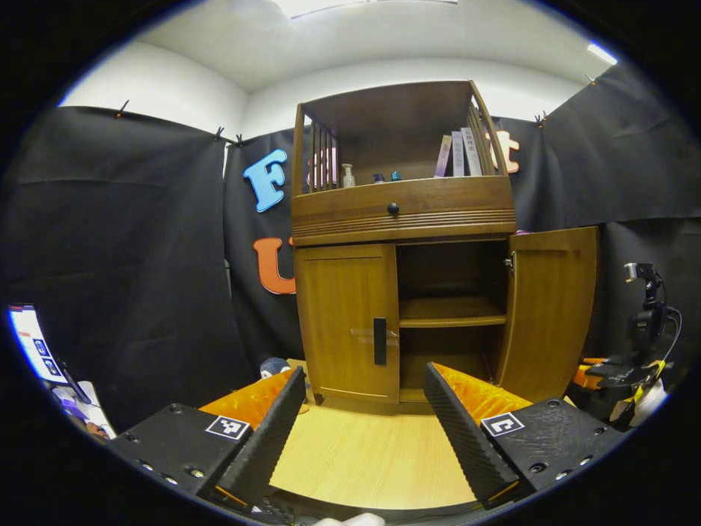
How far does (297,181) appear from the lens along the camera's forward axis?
25.14 inches

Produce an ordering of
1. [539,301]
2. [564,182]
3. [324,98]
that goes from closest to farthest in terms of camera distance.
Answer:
1. [539,301]
2. [324,98]
3. [564,182]

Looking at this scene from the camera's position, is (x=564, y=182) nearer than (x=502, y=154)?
No

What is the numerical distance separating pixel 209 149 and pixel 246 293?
88.7 cm

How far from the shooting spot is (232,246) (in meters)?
1.109

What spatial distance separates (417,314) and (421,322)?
0.236 feet

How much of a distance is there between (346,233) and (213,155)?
1021 millimetres

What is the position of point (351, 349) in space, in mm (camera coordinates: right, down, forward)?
(-1, 257, 596)

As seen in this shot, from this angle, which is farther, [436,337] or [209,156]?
[209,156]

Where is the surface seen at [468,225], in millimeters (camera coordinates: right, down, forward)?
(257, -95, 475)

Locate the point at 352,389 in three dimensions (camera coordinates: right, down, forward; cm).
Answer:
(-0.2, 42.1, 61.6)

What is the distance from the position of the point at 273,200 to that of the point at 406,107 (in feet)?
2.495

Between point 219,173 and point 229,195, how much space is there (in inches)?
6.18

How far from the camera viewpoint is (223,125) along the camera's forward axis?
1333mm

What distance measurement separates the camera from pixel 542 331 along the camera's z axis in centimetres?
31.2

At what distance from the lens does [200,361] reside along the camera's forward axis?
855 mm

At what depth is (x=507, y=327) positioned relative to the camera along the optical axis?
1.499 ft

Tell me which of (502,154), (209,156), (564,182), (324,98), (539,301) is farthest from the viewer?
(209,156)

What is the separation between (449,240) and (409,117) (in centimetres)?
56.9

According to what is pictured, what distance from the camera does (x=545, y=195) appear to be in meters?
0.834

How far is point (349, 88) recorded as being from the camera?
1.256m

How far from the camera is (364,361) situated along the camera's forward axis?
23.10 inches

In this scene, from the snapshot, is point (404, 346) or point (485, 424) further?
point (404, 346)
